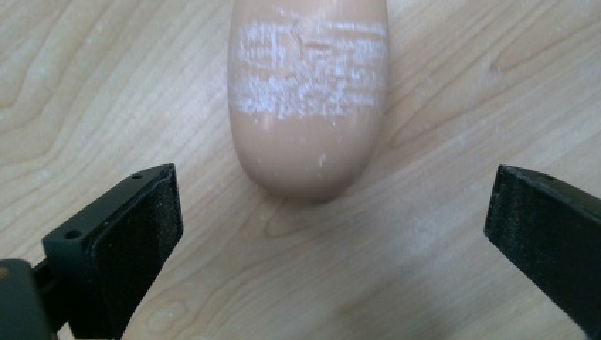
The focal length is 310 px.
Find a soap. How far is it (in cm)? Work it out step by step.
Pixel: (309, 99)
Endpoints: (228, 100), (384, 100)
Span in the image = 384 - 228 = 156 px
Actual span: about 5.4 cm
Distance = focal length * actual span / span in the image = 310 * 5.4 / 156 = 10.7 cm
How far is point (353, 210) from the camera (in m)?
0.135
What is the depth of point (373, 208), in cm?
13.4
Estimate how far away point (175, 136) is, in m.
0.134
